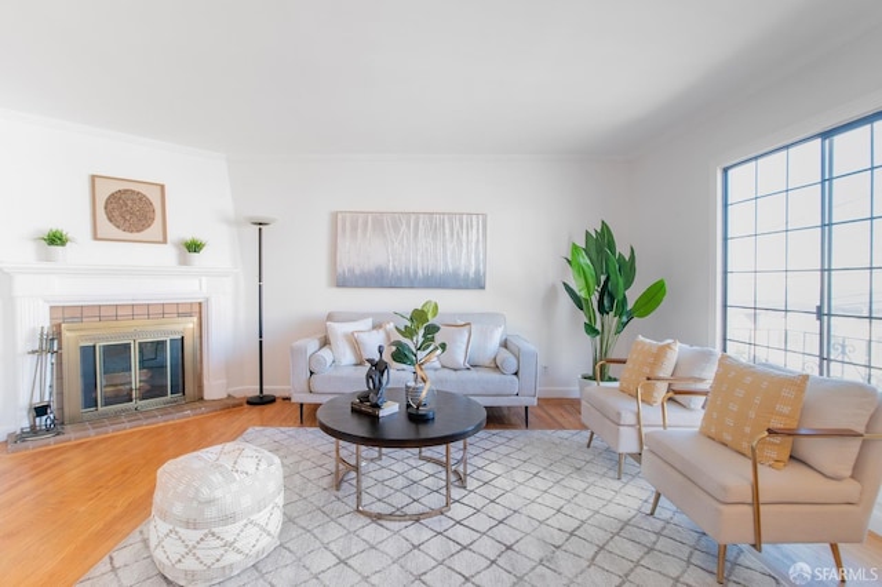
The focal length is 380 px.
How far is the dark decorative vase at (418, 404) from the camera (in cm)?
232.4
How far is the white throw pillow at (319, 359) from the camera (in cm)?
334.3
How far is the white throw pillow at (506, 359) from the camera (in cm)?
340.8
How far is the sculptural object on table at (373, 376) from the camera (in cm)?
231.6
